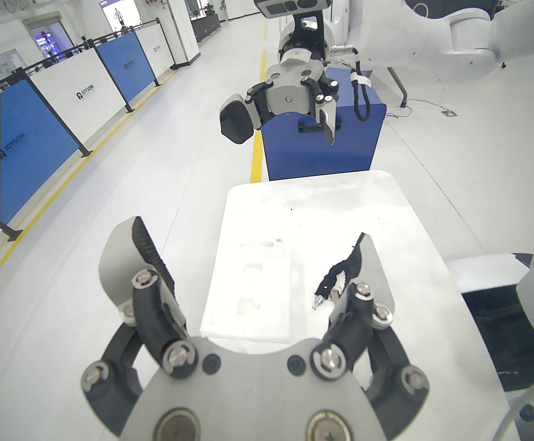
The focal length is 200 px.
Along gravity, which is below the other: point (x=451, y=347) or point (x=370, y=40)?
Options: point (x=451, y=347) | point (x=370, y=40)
point (x=451, y=347)
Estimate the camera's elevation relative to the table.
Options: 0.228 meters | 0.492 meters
0.492 meters
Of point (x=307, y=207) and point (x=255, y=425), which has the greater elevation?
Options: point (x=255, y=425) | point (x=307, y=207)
point (x=255, y=425)
